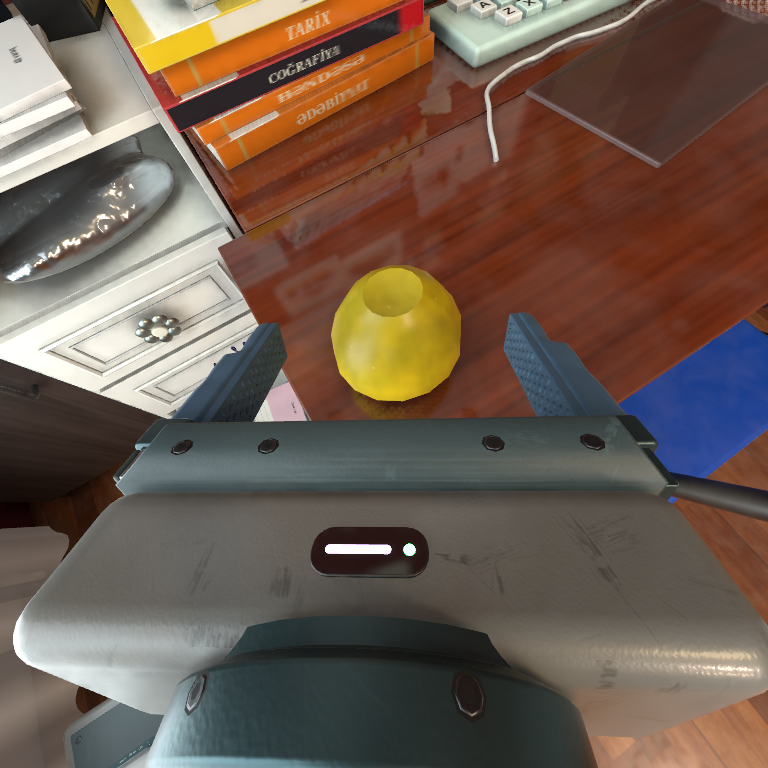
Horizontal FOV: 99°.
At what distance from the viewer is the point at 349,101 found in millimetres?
338

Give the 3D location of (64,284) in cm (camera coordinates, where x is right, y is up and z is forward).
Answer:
(-49.1, 15.3, 49.9)

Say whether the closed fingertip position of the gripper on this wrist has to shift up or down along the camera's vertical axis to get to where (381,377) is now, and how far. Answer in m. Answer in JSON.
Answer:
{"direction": "down", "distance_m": 0.021}

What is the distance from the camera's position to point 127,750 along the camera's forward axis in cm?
56.1

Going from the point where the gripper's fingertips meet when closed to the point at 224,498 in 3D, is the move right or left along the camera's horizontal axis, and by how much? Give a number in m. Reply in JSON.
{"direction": "left", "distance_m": 0.035}

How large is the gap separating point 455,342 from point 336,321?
0.067 meters

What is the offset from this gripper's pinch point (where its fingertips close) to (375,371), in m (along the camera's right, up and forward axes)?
(-0.009, -0.017, 0.007)

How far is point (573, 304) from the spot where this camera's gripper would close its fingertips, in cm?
15.8

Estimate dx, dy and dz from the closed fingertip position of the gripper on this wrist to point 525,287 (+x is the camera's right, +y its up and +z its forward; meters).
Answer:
(0.103, 0.049, 0.084)

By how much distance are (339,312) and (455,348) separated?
0.221ft

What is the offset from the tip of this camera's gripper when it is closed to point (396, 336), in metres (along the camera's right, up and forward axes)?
(0.002, -0.001, -0.006)

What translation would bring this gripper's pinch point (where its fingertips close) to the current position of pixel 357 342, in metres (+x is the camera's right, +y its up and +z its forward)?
(-0.017, -0.003, 0.001)

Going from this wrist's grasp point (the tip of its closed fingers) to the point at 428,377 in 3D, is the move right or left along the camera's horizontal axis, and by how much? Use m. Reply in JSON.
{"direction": "right", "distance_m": 0.020}

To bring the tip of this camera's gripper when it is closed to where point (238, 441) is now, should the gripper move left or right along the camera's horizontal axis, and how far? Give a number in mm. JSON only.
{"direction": "left", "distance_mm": 38}

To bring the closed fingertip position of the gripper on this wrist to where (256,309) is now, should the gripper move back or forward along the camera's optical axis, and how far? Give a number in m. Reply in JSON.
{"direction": "forward", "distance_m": 0.096}

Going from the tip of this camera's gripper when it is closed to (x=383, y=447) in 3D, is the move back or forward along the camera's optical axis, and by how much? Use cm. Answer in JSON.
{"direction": "back", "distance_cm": 9.0}

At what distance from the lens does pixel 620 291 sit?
238mm

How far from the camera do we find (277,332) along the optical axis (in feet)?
0.514

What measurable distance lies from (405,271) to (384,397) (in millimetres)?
71

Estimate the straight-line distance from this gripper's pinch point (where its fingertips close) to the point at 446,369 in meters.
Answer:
0.042
